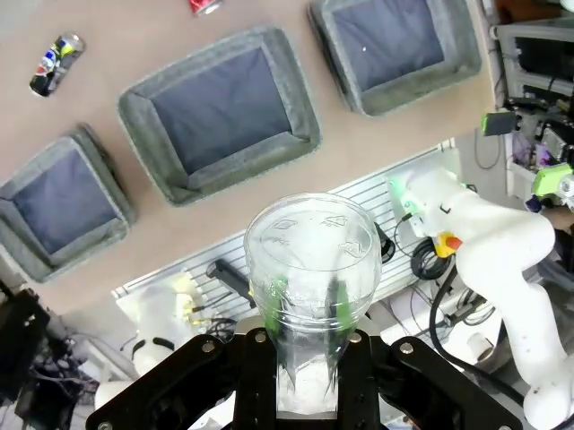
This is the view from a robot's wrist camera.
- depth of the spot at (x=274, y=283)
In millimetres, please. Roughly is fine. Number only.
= 110
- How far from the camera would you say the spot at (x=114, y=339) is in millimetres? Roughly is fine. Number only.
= 1819
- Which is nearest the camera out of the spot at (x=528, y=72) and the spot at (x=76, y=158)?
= spot at (x=76, y=158)
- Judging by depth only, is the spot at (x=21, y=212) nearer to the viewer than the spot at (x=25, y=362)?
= Yes.
